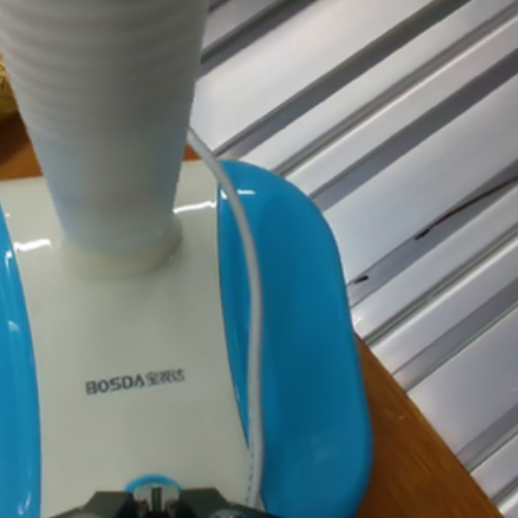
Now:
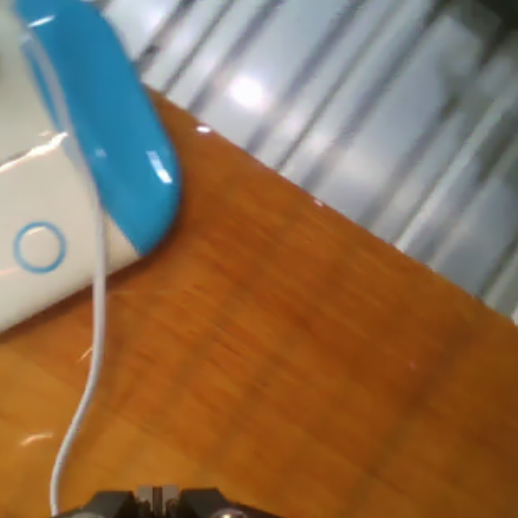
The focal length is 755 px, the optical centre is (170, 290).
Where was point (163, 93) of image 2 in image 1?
[368, 344]
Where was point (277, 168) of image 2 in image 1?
[487, 492]
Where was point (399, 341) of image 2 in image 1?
out of view
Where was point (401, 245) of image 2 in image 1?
out of view
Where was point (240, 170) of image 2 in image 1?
[438, 478]
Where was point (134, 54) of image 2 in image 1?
[346, 278]
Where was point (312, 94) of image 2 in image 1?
out of view
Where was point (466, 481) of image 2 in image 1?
out of view
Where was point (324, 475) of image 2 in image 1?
out of view
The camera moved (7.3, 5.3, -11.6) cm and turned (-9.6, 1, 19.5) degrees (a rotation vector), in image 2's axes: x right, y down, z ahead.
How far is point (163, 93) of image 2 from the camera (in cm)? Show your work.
Same point in image 1: (368, 344)
Lens distortion: small
With the camera's turn undone = (368, 344) rotated by (9.6, -1, -19.5) degrees = (341, 152)
Disparity in x = 341 - 163 = 178 px
Pixels from centre = 341 - 170 = 171 px
Depth = (focal length * move right - pixels from centre * move ahead) / disparity = (755 * 7.3 - 171 * (-11.6)) / 178 = (5511.5 - (-1983.6)) / 178 = 7495.1 / 178 = 42.1 cm
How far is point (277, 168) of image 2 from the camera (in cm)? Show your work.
Same point in image 1: (487, 492)
Lens distortion: small
With the camera's turn undone = (487, 492) rotated by (9.6, -1, -19.5) degrees = (493, 252)
Disparity in x = 493 - 277 = 216 px
Pixels from centre = 493 - 170 = 323 px
Depth = (focal length * move right - pixels from centre * move ahead) / disparity = (755 * 7.3 - 323 * (-11.6)) / 216 = (5511.5 - (-3746.8)) / 216 = 9258.3 / 216 = 42.9 cm
